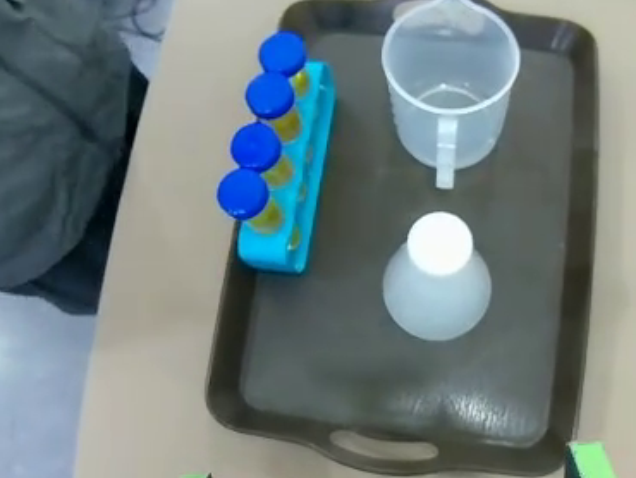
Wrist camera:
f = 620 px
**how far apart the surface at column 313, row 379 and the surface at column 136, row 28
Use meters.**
1.523 m

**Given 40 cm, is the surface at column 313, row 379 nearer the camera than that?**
No

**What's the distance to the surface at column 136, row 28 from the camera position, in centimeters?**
171.5 cm

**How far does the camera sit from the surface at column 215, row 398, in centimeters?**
47.6 cm

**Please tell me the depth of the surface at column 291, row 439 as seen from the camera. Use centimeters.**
45.5 cm

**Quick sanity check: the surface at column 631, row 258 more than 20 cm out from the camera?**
Yes

